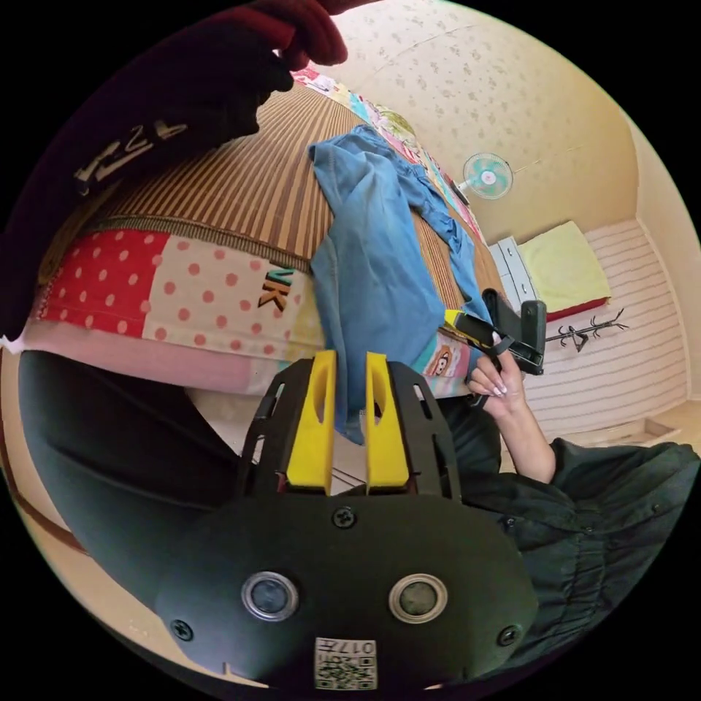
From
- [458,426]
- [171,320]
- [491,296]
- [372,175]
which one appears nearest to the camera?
[171,320]

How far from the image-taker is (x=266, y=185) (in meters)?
0.17

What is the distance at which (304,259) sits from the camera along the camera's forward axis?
19.5 cm

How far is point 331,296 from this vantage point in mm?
193

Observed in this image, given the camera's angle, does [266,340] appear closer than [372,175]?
Yes

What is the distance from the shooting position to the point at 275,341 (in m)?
0.18

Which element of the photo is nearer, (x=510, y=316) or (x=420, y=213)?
(x=420, y=213)

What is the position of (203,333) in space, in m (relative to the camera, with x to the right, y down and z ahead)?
(-0.122, -0.020, 0.141)

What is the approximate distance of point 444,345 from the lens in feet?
1.24

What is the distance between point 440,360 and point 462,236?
0.47 meters

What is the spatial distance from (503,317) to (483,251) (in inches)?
25.99

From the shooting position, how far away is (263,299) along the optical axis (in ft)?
0.56

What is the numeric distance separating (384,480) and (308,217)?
263 millimetres

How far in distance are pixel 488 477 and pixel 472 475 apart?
0.129 feet

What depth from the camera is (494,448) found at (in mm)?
429

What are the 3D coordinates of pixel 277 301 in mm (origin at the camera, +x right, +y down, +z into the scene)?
(-70, -52, 178)

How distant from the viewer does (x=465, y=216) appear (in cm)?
105.0

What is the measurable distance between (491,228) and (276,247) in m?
2.70

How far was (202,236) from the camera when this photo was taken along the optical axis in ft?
0.42

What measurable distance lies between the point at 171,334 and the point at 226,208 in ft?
0.42

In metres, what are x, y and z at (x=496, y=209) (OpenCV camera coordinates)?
(1.514, -1.580, 1.516)

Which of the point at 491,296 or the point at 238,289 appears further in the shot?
the point at 491,296

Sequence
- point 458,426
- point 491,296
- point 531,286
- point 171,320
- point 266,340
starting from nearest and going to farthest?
1. point 171,320
2. point 266,340
3. point 458,426
4. point 491,296
5. point 531,286
